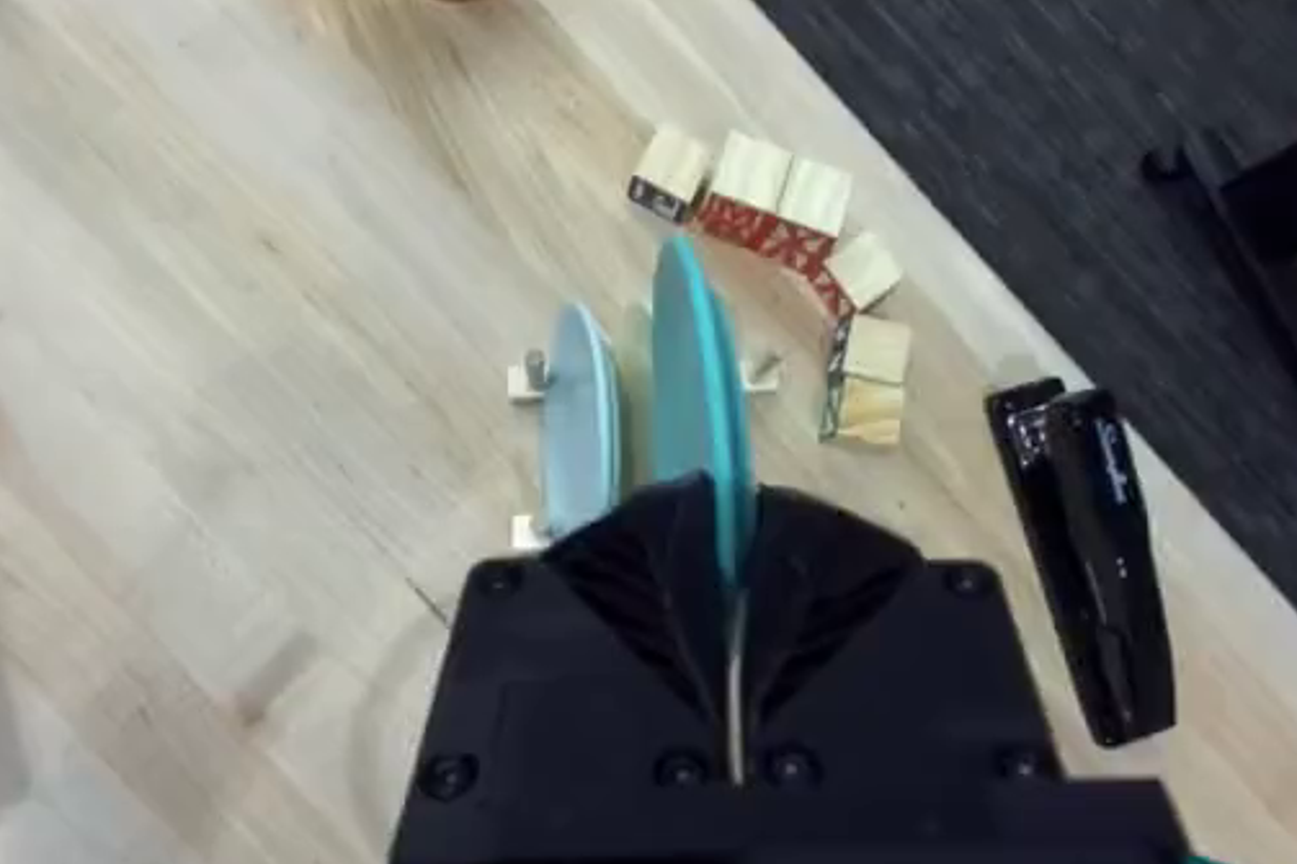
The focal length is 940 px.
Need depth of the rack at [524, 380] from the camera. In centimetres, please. roughly 42.6 cm
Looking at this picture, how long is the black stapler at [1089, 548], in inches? roughly 6.9 in
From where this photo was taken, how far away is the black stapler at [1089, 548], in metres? roughly 0.443 m
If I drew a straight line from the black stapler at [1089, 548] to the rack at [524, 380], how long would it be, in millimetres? roughly 273 mm
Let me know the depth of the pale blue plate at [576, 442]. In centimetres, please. roughly 37.5 cm
